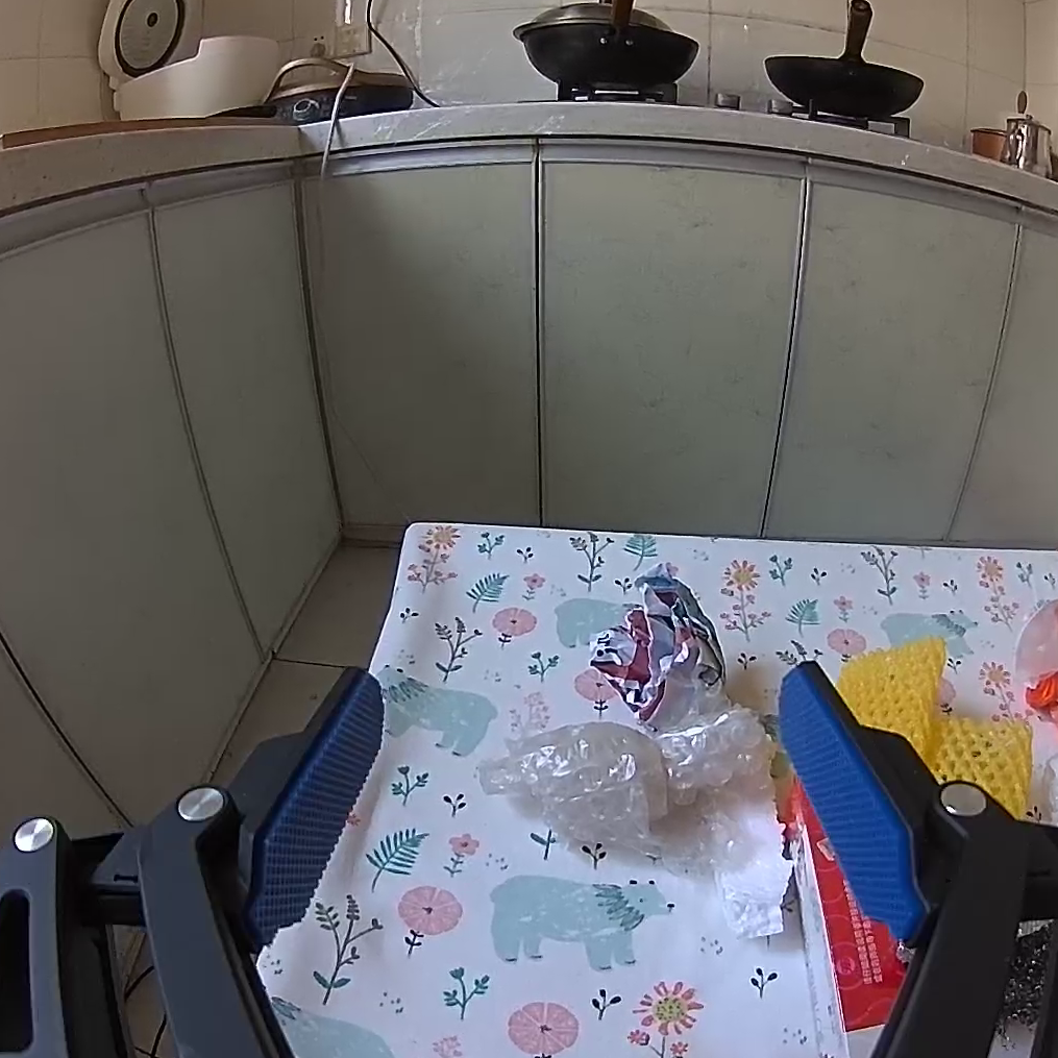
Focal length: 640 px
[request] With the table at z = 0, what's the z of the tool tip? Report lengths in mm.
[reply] 136
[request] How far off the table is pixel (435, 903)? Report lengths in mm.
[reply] 0
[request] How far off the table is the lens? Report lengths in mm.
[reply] 235
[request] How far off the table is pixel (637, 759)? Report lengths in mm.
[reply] 41
